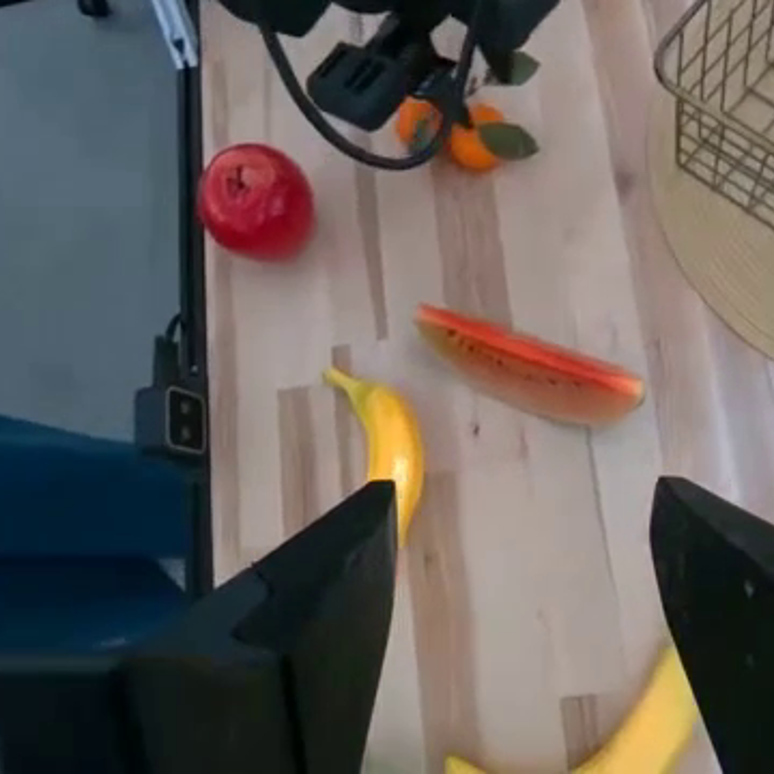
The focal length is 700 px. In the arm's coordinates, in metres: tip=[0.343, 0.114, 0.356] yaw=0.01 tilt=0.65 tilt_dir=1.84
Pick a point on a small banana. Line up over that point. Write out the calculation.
Small banana: at (637, 729)
Going straight down, the gripper lands at: (582, 560)
Error right in the picture: about 0.028 m
Error up in the picture: about -0.098 m
Picture right, in the arm's axes = (cos(yaw), sin(yaw)) = (cos(0.01), sin(0.01)) = (1.000, 0.010)
Picture up, in the arm's axes = (-sin(yaw), cos(yaw)) = (-0.010, 1.000)
Move = error right * picture right + error up * picture up = 0.028 * (1.000, 0.010) + (-0.098) * (-0.010, 1.000) = (0.029, -0.098) m
Target = tip + move = (0.343, 0.114) + (0.029, -0.098) = (0.372, 0.016) m
Length of the move = sqrt(0.029^2 + (-0.098)^2) = 0.102 m
Lined up before moving (within 0.02 m)? 0.102 >= 0.02, so no
